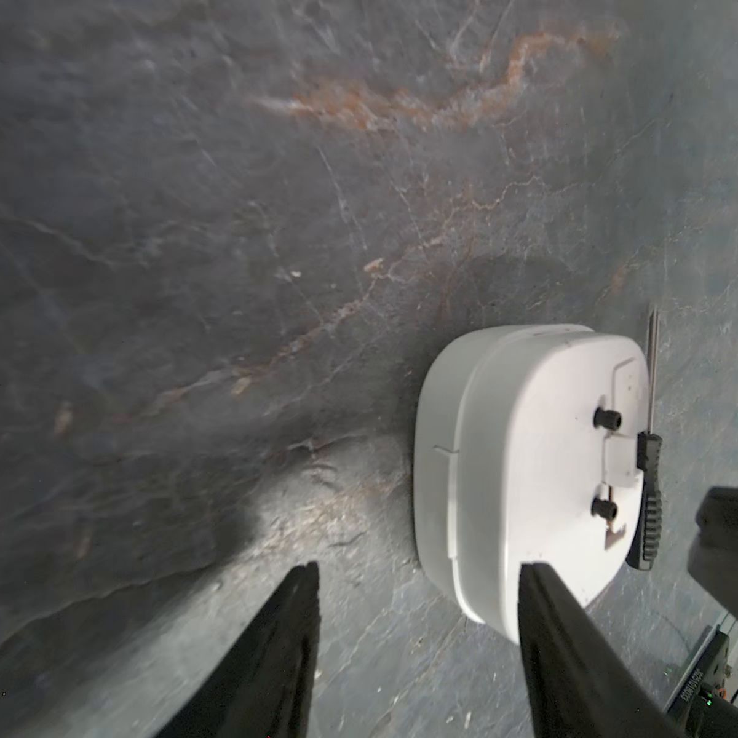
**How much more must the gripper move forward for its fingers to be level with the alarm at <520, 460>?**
2.5 centimetres.

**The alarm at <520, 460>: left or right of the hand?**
Right.

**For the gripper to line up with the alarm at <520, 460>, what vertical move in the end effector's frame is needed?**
Up by 1.5 centimetres.

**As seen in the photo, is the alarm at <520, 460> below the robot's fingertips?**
No.

